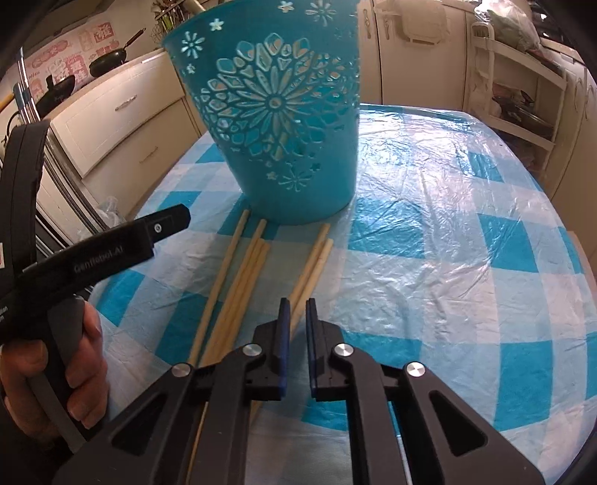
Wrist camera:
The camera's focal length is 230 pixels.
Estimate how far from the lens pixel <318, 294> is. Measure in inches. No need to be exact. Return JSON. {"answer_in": 5}
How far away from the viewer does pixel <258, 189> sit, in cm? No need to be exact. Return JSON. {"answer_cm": 15}
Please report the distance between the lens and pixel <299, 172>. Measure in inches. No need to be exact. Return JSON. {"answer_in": 5}
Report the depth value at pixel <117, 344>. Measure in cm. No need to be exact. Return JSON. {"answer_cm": 13}
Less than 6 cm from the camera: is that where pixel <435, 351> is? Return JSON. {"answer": false}
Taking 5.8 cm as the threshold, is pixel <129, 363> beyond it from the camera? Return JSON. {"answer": true}
